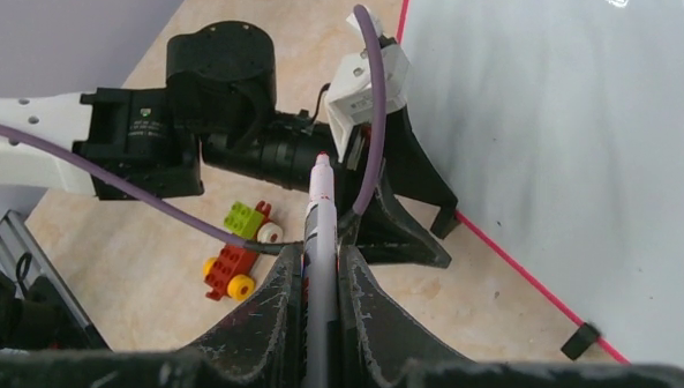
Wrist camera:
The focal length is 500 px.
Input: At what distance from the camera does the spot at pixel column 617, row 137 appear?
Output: The spot at pixel column 617, row 137 sits about 29.6 cm away.
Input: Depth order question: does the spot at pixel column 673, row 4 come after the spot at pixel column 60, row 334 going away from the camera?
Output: no
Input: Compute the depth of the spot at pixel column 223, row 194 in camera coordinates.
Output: The depth is 63.0 cm.
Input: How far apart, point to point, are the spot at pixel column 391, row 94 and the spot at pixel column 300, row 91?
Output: Around 35.0 cm.
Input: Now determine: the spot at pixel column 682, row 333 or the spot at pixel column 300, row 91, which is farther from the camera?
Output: The spot at pixel column 300, row 91 is the more distant one.
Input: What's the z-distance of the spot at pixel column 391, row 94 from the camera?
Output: It's about 30.6 cm away.
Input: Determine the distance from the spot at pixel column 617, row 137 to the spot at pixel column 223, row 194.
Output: Straight line: 46.0 cm.
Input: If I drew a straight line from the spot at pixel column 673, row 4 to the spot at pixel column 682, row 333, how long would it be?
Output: Roughly 18.1 cm in a straight line.
